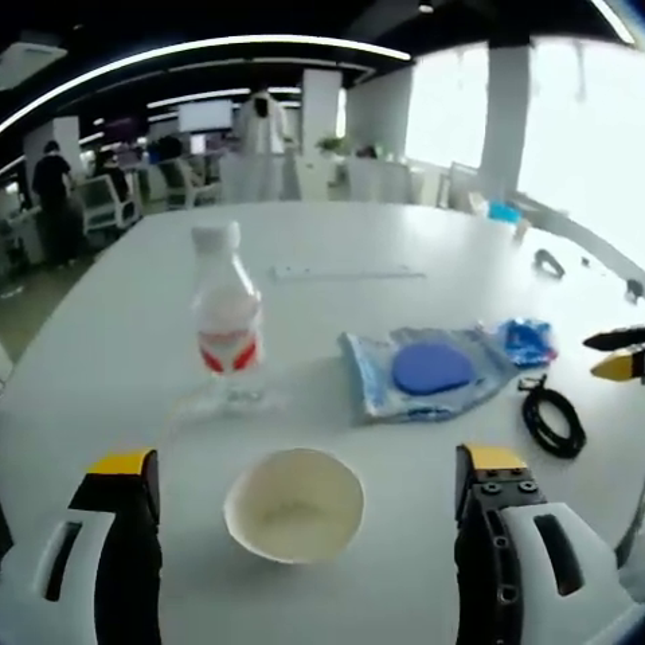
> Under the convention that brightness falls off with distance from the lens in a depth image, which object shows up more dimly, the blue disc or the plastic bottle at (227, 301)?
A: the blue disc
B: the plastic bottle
A
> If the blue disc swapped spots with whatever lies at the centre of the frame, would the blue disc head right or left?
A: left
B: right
A
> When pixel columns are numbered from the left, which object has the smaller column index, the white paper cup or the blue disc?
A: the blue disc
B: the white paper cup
B
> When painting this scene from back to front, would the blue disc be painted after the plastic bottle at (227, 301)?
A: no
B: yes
A
